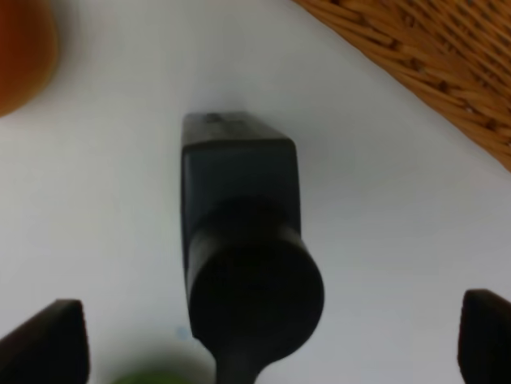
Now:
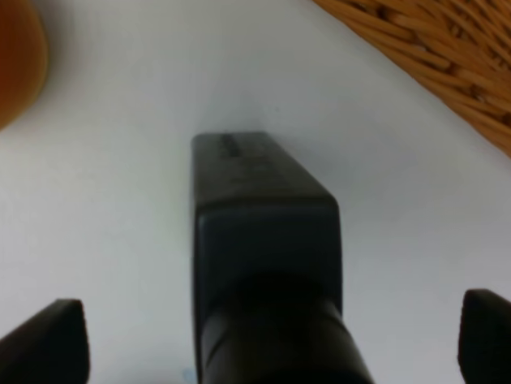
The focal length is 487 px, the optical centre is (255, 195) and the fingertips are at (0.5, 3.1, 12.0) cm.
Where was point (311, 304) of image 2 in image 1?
[274, 224]
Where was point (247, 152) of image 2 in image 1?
[229, 121]
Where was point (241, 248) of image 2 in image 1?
[219, 179]
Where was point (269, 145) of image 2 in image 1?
[249, 119]
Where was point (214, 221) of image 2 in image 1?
[197, 158]
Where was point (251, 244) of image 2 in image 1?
[227, 176]
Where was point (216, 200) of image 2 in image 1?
[198, 142]
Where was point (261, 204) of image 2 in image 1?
[233, 145]
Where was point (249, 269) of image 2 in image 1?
[225, 195]
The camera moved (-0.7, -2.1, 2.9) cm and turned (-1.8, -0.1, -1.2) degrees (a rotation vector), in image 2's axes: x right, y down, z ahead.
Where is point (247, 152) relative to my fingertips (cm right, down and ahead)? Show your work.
Match in image 1: (229, 121)
Lens distortion: small
With the camera's turn undone = (229, 121) rotated by (1.8, 0.1, 1.2) degrees = (231, 105)
Parallax in y = 105 − 152 = -47 px
Pixels from centre = 105 − 195 = -90 px
Depth = (focal length × move down − pixels from centre × move ahead) ÷ parallax = (487 × (-2.1) − (-90) × 2.9) ÷ (-47) = (-1022.7 − (-261)) ÷ (-47) = -761.7 ÷ (-47) = 16.2 cm
Right of the camera = (x − centre x) × depth ÷ focal length = (247 − 255) × 16.2 ÷ 487 = -0.3 cm
Down from the camera = (y − centre y) × depth ÷ focal length = (152 − 195) × 16.2 ÷ 487 = -1.4 cm
Offset = (right, down, depth) − fingertips = (-0.3, -1.4, 16.2) − (0.5, 3.1, 12.0) = (-0.8, -4.5, 4.2) cm
Between the fingers? no
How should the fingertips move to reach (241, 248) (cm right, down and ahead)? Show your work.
Match in image 1: (219, 179)
Lens distortion: small
With the camera's turn undone = (219, 179) rotated by (1.8, 0.1, 1.2) degrees = (220, 163)
Parallax in y = 163 − 248 = -85 px
Pixels from centre = 163 − 195 = -32 px
Depth = (focal length × move down − pixels from centre × move ahead) ÷ parallax = (487 × (-2.1) − (-32) × 2.9) ÷ (-85) = (-1022.7 − (-92.8)) ÷ (-85) = -929.9 ÷ (-85) = 10.9 cm
Right of the camera = (x − centre x) × depth ÷ focal length = (241 − 255) × 10.9 ÷ 487 = -0.3 cm
Down from the camera = (y − centre y) × depth ÷ focal length = (248 − 195) × 10.9 ÷ 487 = 1.2 cm
Offset = (right, down, depth) − fingertips = (-0.3, 1.2, 10.9) − (0.5, 3.1, 12.0) = (-0.8, -1.9, -1.1) cm
Between the fingers? no
